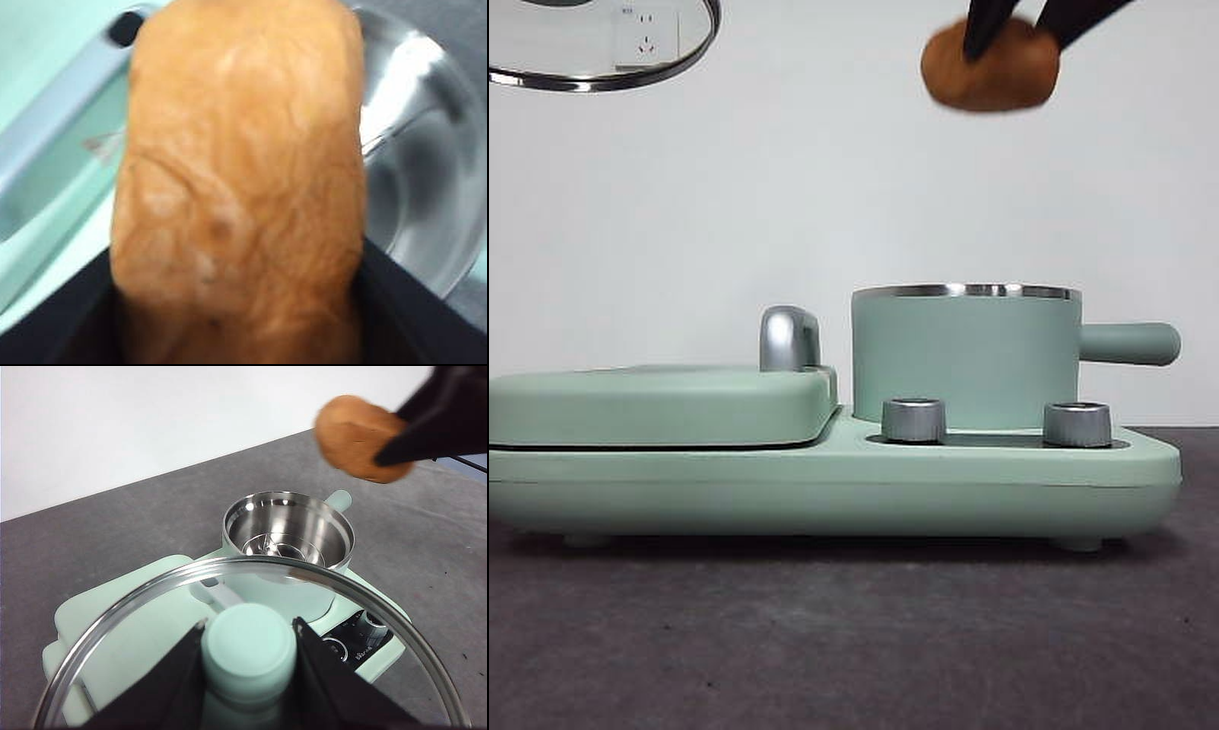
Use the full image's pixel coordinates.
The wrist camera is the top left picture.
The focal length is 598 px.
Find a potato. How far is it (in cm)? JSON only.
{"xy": [238, 193], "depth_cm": 9.6}
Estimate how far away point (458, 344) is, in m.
0.08
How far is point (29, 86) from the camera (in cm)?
32.6
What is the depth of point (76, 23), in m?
0.34
